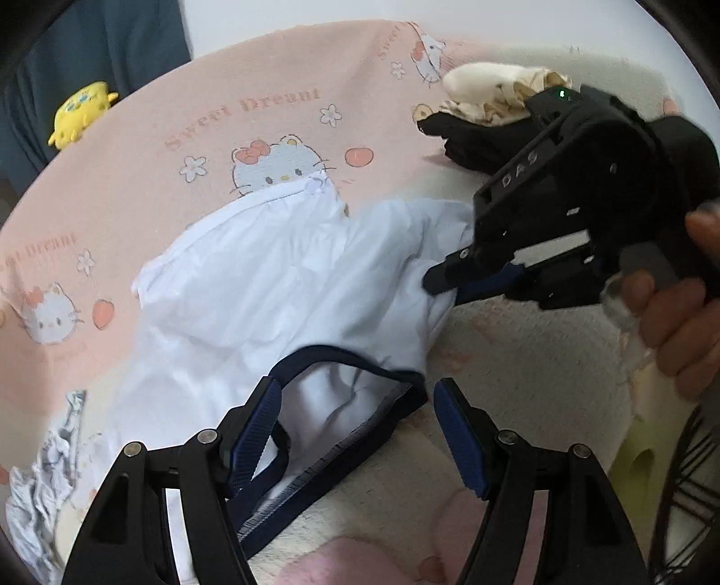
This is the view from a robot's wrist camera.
- range to the bed near (x=279, y=81) (millimeters): 432
- pixel of the white garment: (x=252, y=288)
- the surface at (x=177, y=149) ↔ the surface at (x=563, y=383) distance (millimeters): 624
- depth reading for the cream cloth near (x=491, y=90) (millimeters): 246
